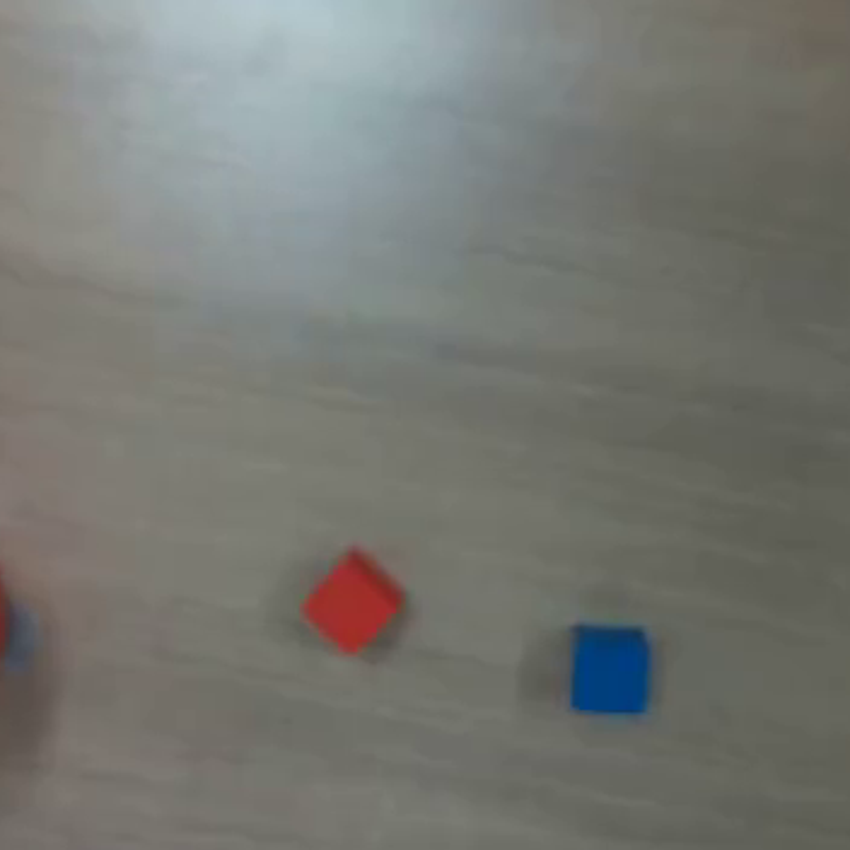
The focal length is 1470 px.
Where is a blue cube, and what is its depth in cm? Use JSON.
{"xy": [612, 658], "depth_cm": 50.6}
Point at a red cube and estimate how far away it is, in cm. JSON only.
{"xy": [353, 604], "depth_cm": 51.0}
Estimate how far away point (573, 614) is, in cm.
53.0
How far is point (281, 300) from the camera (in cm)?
51.7
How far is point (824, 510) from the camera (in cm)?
51.6
